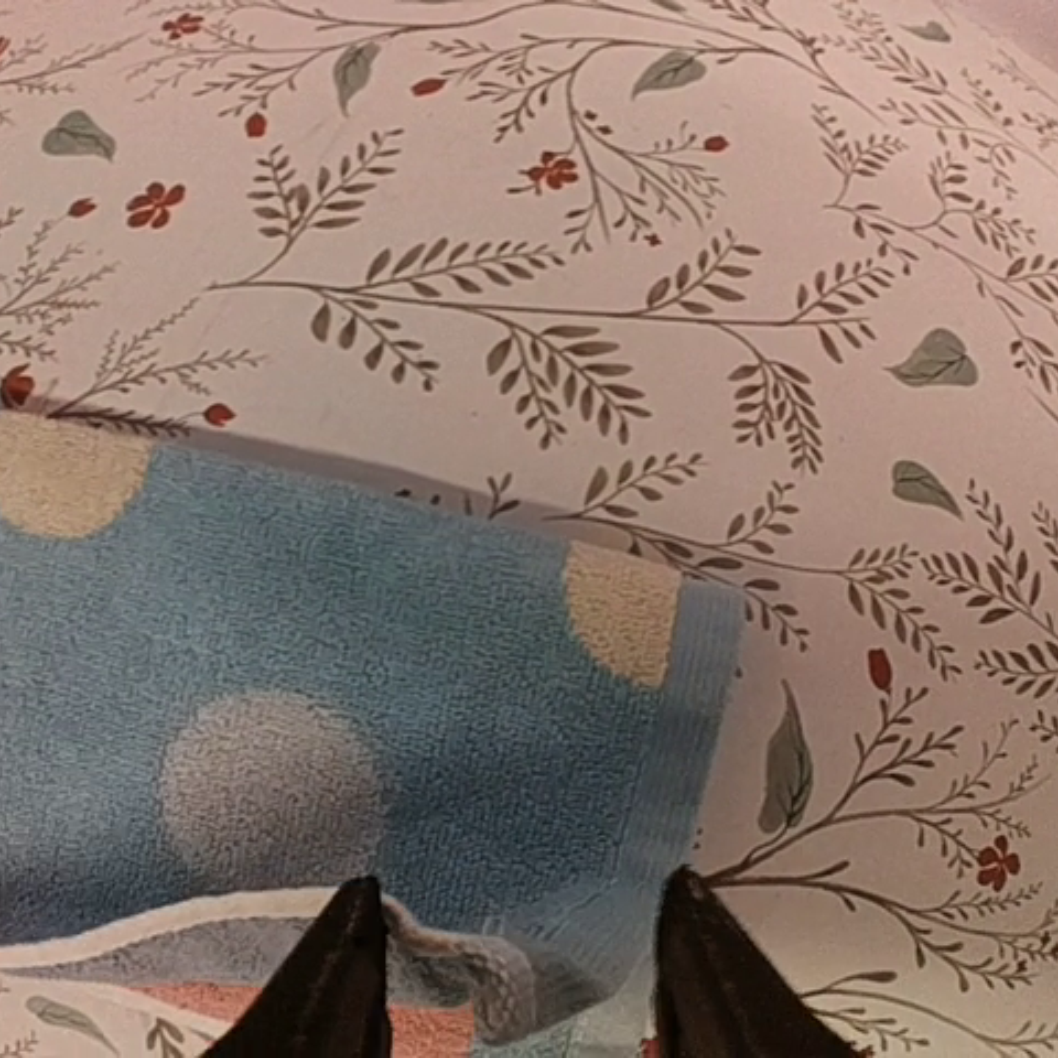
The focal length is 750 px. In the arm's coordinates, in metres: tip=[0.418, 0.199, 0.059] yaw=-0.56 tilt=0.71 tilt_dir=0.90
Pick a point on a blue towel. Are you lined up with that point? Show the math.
Blue towel: at (124, 677)
Spot straight below the gripper: (500, 854)
Gap right in the picture ≈ -0.076 m
Gap up in the picture ≈ 0.034 m
Picture right, in the arm's axes = (cos(yaw), sin(yaw)) = (cos(-0.56), sin(-0.56)) = (0.847, -0.531)
Picture up, in the arm's axes = (-sin(yaw), cos(yaw)) = (0.531, 0.847)
Move = gap right · picture right + gap up · picture up = -0.076 · (0.847, -0.531) + 0.034 · (0.531, 0.847) = (-0.046, 0.069) m
Target = tip + move = (0.418, 0.199) + (-0.046, 0.069) = (0.372, 0.268) m
Length of the move = √((-0.046)² + 0.069²) = 0.083 m
Lined up (within 0.02 m)? 0.083 ≥ 0.02, so no
